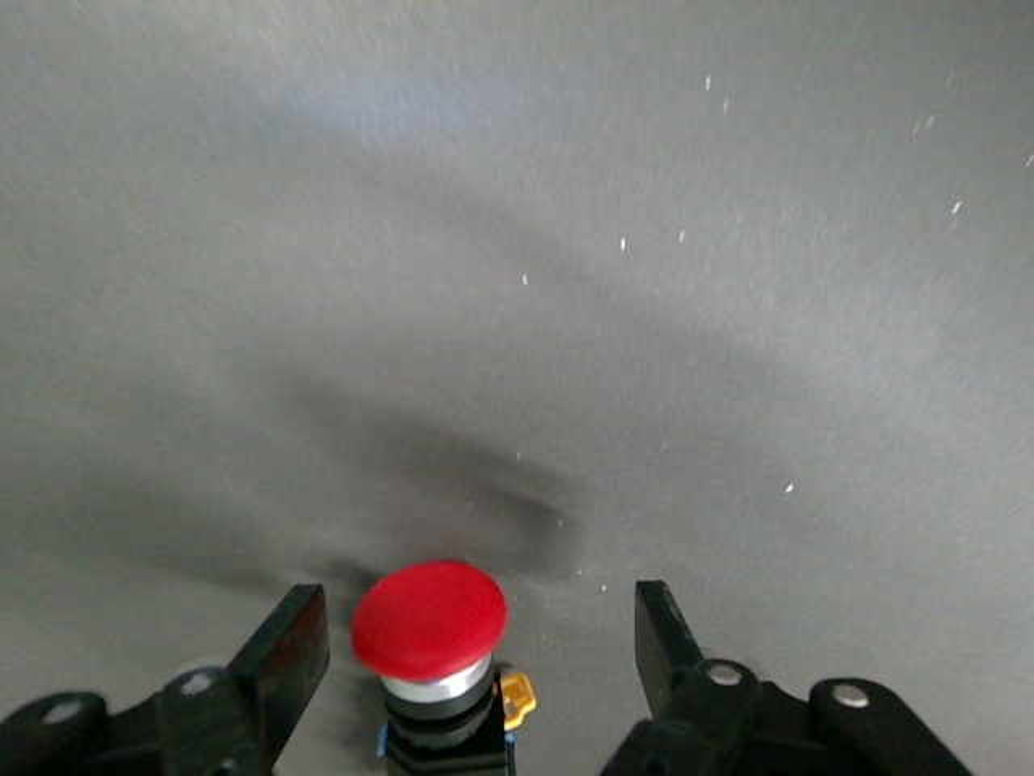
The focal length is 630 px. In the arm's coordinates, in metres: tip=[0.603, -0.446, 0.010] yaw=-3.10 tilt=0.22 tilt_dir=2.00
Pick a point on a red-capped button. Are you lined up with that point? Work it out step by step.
Red-capped button: at (428, 621)
Going straight down, the gripper lands at: (482, 631)
Offset right in the image: about -0.013 m
Offset up in the image: about 0.012 m
Image right, in the arm's axes = (cos(yaw), sin(yaw)) = (cos(-3.10), sin(-3.10)) = (-0.999, -0.042)
Image up, in the arm's axes = (-sin(yaw), cos(yaw)) = (0.042, -0.999)
Move = offset right * image right + offset up * image up = -0.013 * (-0.999, -0.042) + 0.012 * (0.042, -0.999) = (0.013, -0.011) m
New position = tip + move = (0.603, -0.446) + (0.013, -0.011) = (0.616, -0.457) m
Length of the move = sqrt(0.013^2 + (-0.011)^2) = 0.017 m
Lined up (within 0.02 m)? 0.017 < 0.02, so yes
